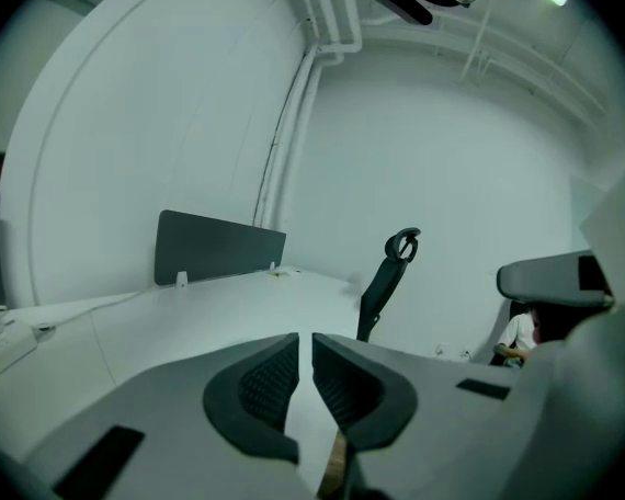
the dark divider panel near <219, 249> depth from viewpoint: 62.3 cm
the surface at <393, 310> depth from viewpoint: 113.6 cm
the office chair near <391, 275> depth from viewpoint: 59.2 cm
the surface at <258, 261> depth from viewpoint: 89.2 cm
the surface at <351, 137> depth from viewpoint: 116.7 cm
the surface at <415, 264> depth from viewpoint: 109.6 cm
